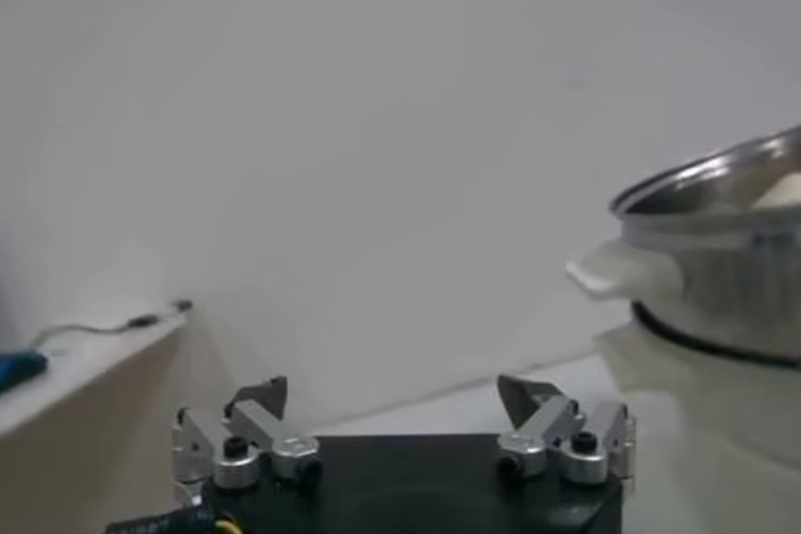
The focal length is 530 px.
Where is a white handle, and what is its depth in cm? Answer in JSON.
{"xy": [619, 272], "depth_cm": 28.3}
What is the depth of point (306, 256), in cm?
67.4
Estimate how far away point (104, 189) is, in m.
0.689
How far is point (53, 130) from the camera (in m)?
0.683
